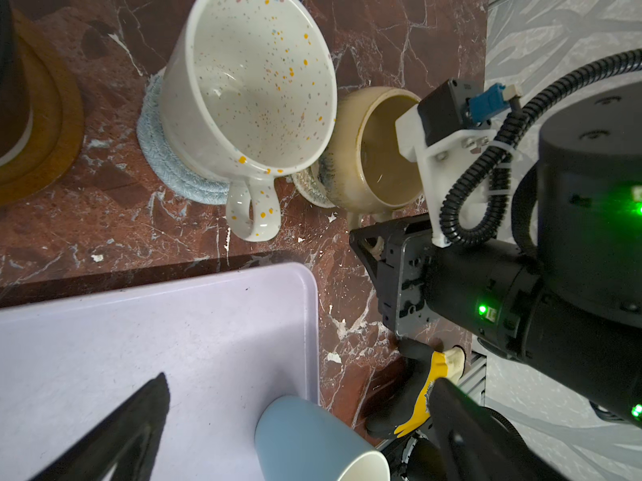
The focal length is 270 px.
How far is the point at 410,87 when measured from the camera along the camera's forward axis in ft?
1.297

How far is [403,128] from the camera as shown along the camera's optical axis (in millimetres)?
195

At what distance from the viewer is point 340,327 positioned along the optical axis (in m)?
0.334

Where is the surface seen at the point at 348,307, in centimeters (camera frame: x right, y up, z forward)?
(3.2, -7.8, 34.0)

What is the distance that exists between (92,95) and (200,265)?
5.11 inches

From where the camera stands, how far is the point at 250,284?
246mm

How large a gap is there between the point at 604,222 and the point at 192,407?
269 mm

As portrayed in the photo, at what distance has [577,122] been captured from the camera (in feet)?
0.332

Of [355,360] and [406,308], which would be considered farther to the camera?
[355,360]

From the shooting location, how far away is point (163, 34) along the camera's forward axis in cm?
18.9

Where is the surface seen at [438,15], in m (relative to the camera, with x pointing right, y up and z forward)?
(0.177, 0.323, 0.429)

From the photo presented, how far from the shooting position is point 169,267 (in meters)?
0.202

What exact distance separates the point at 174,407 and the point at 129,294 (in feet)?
0.318

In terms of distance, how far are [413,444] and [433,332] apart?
0.163m

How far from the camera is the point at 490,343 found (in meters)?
0.164

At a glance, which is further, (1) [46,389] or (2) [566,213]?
(1) [46,389]

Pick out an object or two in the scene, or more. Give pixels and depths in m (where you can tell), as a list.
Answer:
- cream coaster (308, 193): 0.280 m
- lavender tray (102, 354): 0.174 m
- beige cup (373, 158)
- wooden coaster (56, 137): 0.147 m
- speckled white cup (256, 95): 0.218 m
- grey-blue coaster (164, 166): 0.189 m
